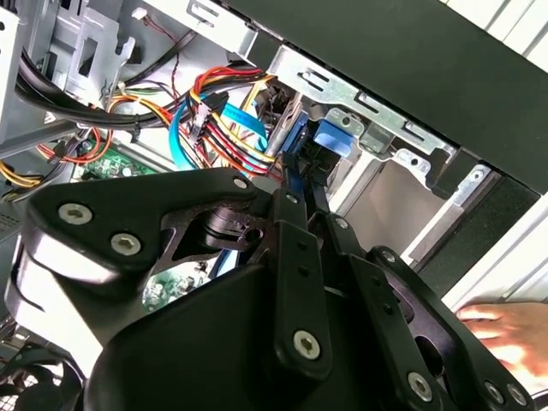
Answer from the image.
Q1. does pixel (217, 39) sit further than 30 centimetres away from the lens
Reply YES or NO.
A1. NO

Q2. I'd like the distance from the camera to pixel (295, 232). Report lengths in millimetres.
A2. 98

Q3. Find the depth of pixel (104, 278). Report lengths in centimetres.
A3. 6.5

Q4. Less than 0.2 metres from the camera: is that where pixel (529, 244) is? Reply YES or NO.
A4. NO

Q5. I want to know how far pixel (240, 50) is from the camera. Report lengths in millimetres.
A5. 130

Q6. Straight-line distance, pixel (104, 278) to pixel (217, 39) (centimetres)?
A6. 10.1

